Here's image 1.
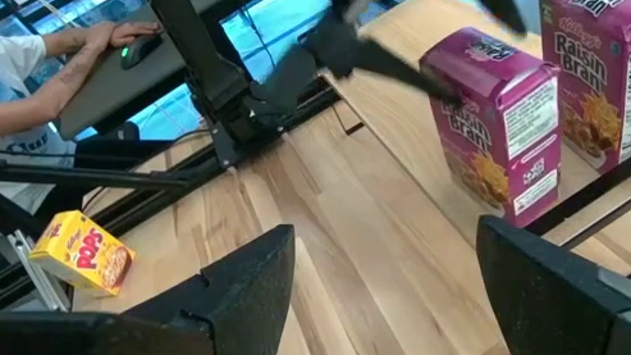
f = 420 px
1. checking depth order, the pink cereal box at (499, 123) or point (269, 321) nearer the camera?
Point (269, 321).
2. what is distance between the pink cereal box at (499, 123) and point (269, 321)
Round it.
0.18 metres.
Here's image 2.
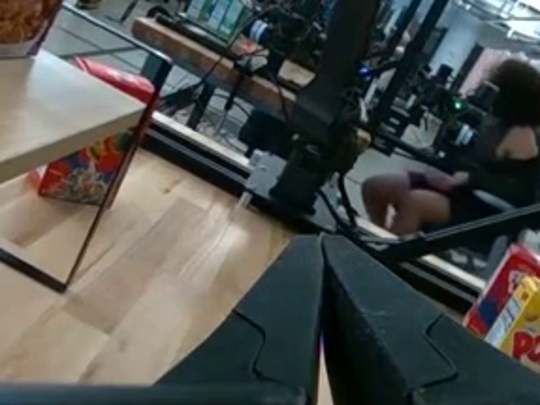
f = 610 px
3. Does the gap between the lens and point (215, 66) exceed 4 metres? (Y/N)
N.
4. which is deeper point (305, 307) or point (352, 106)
Point (352, 106).
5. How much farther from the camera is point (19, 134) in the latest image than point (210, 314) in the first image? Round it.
0.20 metres.
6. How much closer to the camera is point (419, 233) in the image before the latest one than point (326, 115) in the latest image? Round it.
0.22 metres.
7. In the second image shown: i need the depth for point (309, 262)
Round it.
0.09 metres.
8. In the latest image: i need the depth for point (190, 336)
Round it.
0.46 metres.
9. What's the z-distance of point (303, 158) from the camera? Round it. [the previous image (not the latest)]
0.67 metres.
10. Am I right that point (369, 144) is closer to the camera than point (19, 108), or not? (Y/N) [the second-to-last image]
Y.
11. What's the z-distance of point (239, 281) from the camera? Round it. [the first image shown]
0.07 metres.
